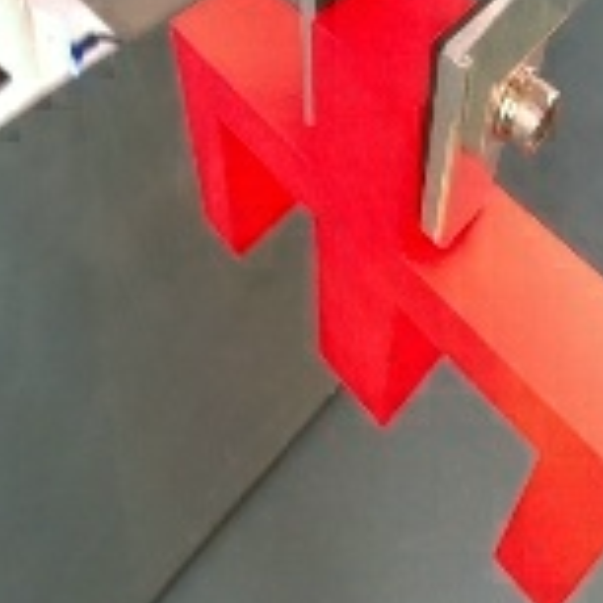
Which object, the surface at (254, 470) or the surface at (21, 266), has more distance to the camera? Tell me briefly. Probably the surface at (254, 470).
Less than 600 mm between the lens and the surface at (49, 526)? yes
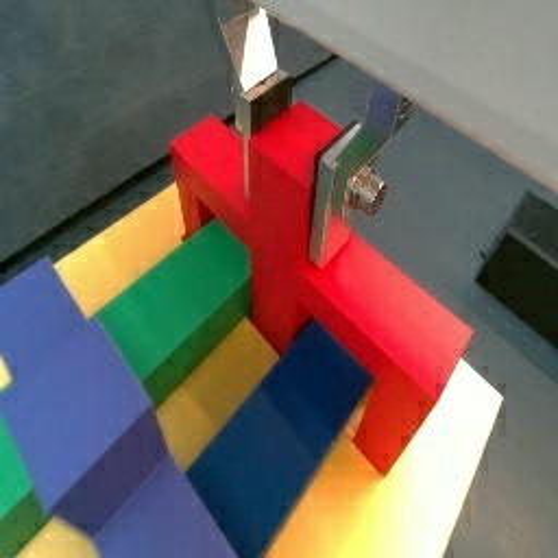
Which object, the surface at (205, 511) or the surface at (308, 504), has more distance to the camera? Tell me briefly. Probably the surface at (308, 504).
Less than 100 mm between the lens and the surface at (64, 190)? no
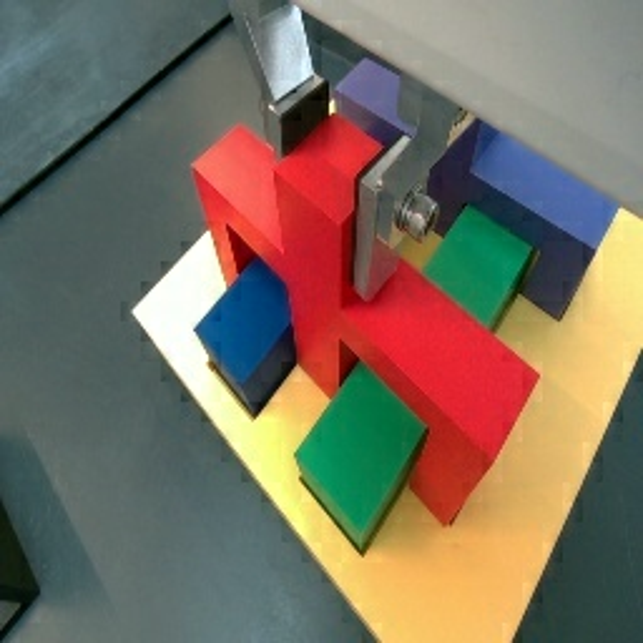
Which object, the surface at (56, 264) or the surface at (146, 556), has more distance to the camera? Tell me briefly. Probably the surface at (56, 264).
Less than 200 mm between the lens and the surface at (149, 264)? no
